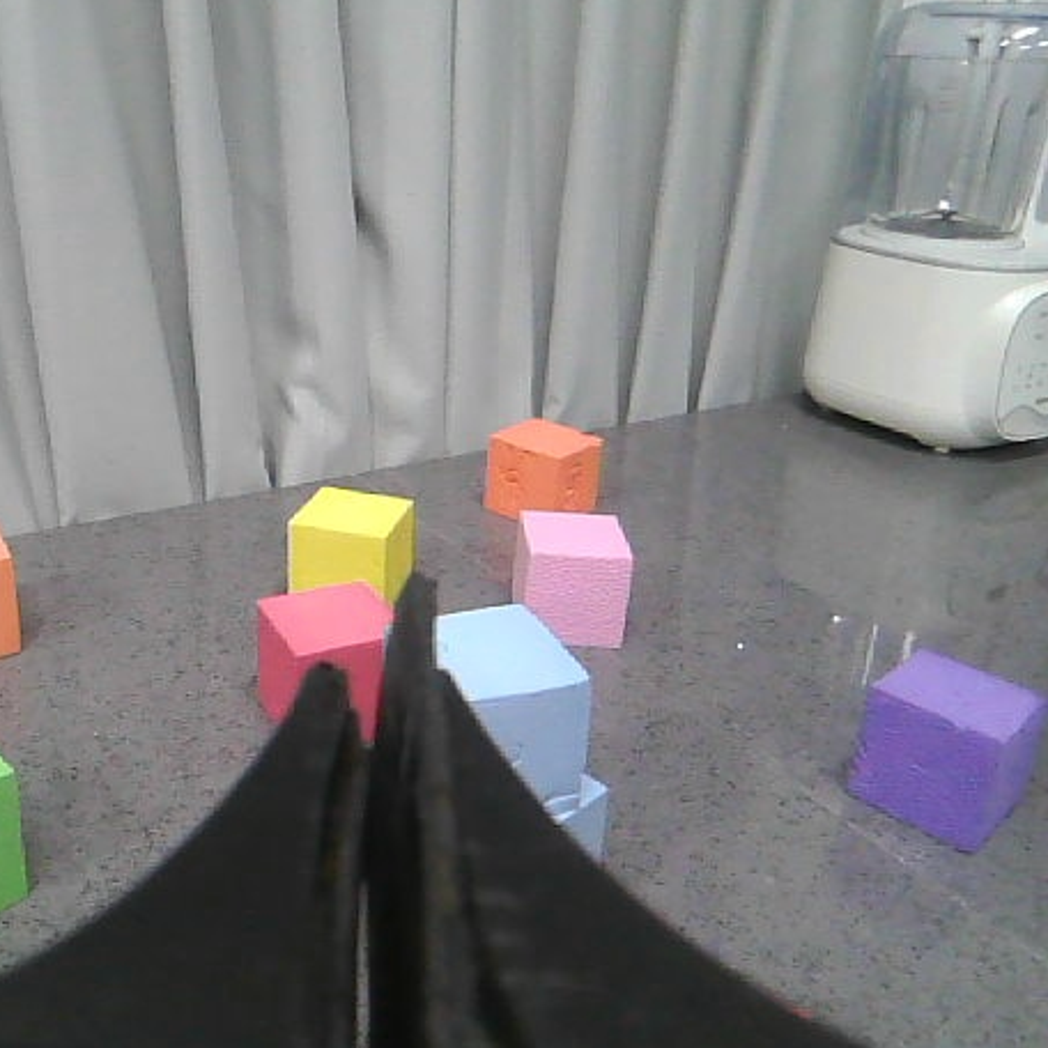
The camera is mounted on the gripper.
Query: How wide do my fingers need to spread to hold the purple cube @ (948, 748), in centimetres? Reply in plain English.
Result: The real width of the purple cube @ (948, 748) is roughly 8.1 centimetres.
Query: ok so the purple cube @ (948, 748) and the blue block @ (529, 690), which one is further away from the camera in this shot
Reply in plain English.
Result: Of the purple cube @ (948, 748) and the blue block @ (529, 690), the one with the larger depth is the purple cube.
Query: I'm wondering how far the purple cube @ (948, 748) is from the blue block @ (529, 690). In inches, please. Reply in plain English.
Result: The direct distance between the blue block @ (529, 690) and the purple cube @ (948, 748) works out to 8.9 inches.
